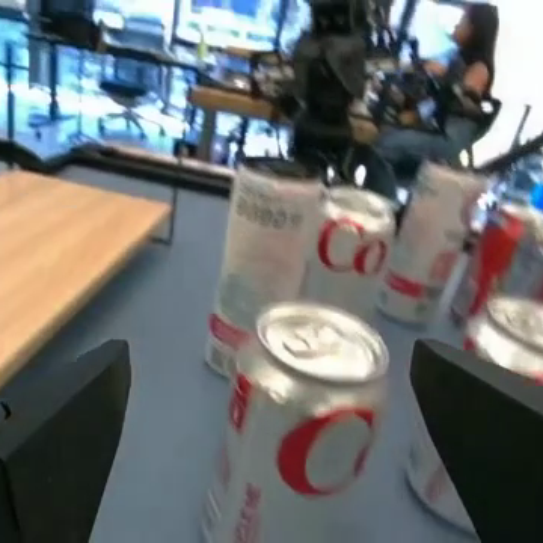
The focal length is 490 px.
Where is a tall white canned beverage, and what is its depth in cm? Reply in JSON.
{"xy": [448, 189], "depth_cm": 43.0}
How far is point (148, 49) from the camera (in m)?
3.63
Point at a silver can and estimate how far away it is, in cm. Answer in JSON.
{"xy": [353, 236], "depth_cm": 39.1}
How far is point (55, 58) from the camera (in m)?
3.62
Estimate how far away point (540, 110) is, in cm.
362.3
